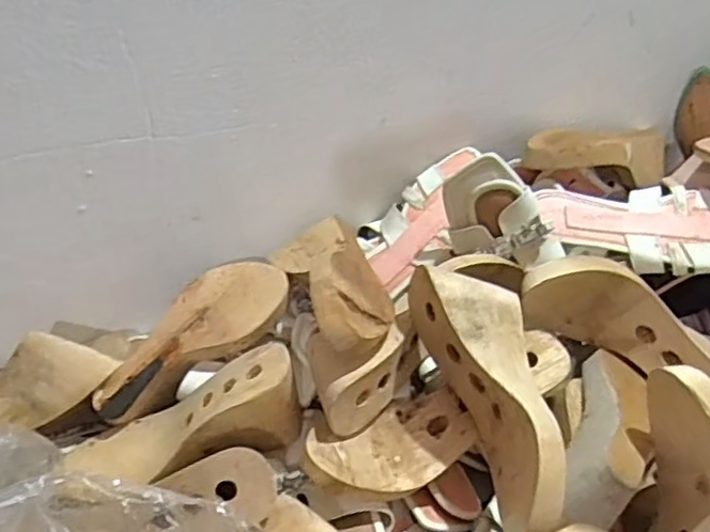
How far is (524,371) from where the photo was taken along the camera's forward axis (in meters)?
0.54

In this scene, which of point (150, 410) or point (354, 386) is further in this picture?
point (150, 410)

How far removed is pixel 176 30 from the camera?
1.925 ft

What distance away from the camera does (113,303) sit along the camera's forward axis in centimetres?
69.9

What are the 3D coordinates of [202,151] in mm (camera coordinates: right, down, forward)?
(-142, -107, 654)

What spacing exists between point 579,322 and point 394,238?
198 millimetres

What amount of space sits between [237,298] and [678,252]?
41.9 cm

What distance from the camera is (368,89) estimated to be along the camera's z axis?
67.6cm

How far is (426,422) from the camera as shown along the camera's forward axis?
0.59m

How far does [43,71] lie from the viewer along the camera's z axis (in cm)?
57.5

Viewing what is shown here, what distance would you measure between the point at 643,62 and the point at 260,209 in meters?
0.44

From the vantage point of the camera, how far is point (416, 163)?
73.2cm

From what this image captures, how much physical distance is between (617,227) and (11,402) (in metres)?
0.58

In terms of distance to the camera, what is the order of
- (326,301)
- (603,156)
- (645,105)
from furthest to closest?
(645,105), (603,156), (326,301)

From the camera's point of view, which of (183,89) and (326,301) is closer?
(326,301)

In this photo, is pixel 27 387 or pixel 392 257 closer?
pixel 27 387

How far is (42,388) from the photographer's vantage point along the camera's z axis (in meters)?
0.61

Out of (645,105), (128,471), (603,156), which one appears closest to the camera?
(128,471)

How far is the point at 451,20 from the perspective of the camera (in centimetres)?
65.4

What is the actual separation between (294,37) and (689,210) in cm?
41.0

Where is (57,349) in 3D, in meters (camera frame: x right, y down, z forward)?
(-0.265, 0.075, 0.629)

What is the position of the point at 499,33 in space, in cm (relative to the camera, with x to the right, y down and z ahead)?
(14.1, -22.7, 67.6)

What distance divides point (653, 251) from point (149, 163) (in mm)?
480
